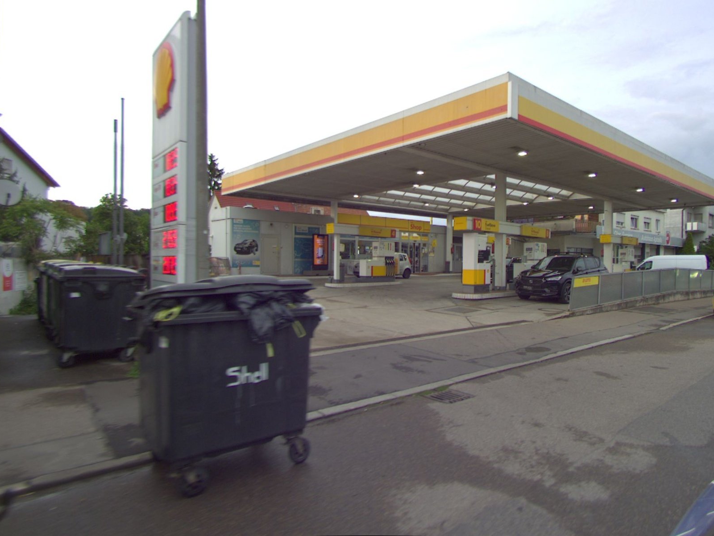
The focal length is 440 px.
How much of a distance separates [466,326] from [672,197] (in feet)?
72.6

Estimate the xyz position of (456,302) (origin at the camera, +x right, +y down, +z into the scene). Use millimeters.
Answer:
(3389, 1126, 14998)

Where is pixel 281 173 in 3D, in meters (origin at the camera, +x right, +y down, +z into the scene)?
(-3.27, -3.98, 19.36)

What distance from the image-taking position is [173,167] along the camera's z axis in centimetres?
700

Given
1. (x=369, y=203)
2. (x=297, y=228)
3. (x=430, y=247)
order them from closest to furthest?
(x=297, y=228) → (x=369, y=203) → (x=430, y=247)

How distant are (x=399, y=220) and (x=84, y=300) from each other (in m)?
26.1

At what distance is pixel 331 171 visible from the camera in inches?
747

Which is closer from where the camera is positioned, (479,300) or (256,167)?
(479,300)

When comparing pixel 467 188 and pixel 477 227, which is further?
pixel 467 188

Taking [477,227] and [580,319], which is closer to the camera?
[580,319]

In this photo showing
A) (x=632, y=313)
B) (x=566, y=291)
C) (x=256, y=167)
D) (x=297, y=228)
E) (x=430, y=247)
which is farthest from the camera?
(x=430, y=247)

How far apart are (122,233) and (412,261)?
80.8 ft

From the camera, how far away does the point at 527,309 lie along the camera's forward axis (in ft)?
44.2

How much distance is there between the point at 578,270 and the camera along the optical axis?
1553 centimetres

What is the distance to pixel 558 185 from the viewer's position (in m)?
21.0

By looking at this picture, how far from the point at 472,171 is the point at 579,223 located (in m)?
19.9

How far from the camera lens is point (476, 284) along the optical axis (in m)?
16.4

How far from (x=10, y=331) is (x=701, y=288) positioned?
26.1 m

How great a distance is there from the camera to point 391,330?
9.77 meters

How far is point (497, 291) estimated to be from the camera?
1687cm

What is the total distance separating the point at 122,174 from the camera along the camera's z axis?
9019 millimetres

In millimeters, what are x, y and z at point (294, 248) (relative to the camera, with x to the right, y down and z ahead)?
(-3615, -1097, 25838)

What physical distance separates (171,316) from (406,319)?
29.4ft
